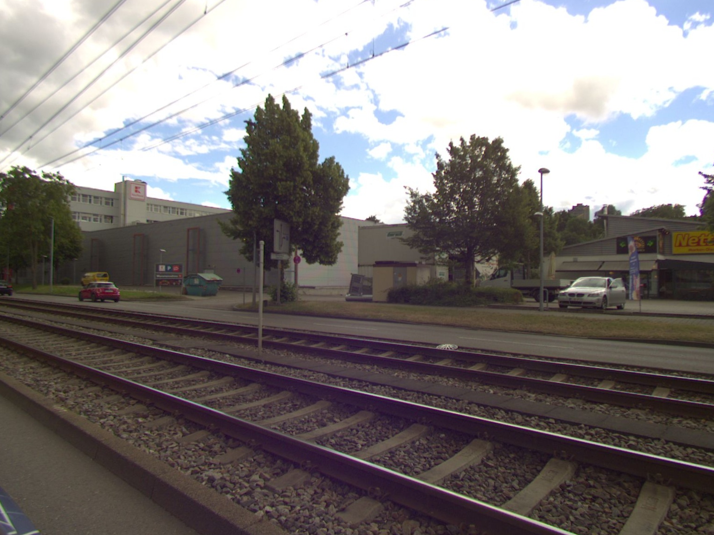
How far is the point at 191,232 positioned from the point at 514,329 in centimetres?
5327

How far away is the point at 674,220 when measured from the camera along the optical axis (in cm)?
4070

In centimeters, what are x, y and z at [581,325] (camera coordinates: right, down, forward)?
(748, 186, 1543)

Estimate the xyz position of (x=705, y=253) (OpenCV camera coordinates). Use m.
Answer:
(29.56, -1.19, 39.08)

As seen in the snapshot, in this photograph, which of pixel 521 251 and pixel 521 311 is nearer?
pixel 521 311

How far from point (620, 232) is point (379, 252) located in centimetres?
2569

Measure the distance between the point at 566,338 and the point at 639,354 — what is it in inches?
142

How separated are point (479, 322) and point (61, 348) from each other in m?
13.1

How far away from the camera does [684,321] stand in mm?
15501

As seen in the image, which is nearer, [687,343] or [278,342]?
[278,342]

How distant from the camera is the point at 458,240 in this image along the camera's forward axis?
2206cm

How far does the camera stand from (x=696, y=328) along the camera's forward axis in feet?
43.9

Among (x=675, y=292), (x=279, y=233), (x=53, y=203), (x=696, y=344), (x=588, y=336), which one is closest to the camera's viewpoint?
(x=696, y=344)

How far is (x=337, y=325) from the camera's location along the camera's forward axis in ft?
58.8

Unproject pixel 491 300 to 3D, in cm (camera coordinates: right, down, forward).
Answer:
(688, 166, 2373)

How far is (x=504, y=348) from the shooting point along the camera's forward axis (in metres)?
10.8

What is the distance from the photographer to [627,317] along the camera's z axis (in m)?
17.4

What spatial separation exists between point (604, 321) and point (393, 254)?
1787 centimetres

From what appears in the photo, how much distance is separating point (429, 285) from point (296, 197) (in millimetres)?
10481

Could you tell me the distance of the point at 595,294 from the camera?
1902 centimetres

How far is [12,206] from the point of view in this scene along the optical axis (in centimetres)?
5435

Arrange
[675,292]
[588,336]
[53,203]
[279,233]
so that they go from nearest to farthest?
1. [588,336]
2. [279,233]
3. [675,292]
4. [53,203]
